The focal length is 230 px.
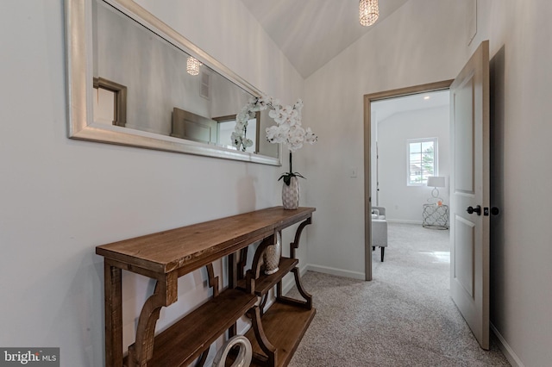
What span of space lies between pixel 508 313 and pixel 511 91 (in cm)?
141

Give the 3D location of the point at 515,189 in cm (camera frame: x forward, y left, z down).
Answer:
(141, -146, 4)

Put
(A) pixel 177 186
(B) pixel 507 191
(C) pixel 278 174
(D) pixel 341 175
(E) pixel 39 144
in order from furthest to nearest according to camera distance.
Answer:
1. (D) pixel 341 175
2. (C) pixel 278 174
3. (B) pixel 507 191
4. (A) pixel 177 186
5. (E) pixel 39 144

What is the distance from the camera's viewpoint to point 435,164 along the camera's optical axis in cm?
587

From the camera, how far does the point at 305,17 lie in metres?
2.03

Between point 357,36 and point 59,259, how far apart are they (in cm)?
304

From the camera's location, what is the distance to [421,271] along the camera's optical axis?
2.81 m

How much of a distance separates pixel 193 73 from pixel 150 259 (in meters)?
0.98

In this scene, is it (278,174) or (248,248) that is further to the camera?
(278,174)

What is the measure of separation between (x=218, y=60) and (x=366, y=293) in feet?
7.84

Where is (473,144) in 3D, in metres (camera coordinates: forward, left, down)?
(1.66, -1.43, -0.28)

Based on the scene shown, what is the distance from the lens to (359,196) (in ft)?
8.52

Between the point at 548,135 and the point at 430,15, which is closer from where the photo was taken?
the point at 548,135

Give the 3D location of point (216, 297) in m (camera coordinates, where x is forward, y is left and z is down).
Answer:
(1.30, 0.34, 0.64)

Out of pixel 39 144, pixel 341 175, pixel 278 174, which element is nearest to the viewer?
pixel 39 144

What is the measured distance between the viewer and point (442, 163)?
5816 mm

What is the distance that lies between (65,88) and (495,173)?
2446mm

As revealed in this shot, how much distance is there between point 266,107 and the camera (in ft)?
5.42

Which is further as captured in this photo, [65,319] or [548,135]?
[548,135]

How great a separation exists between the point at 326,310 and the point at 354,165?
4.97 feet

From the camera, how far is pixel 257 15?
176 cm

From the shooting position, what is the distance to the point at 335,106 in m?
2.72

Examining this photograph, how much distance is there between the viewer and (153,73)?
1.01 meters
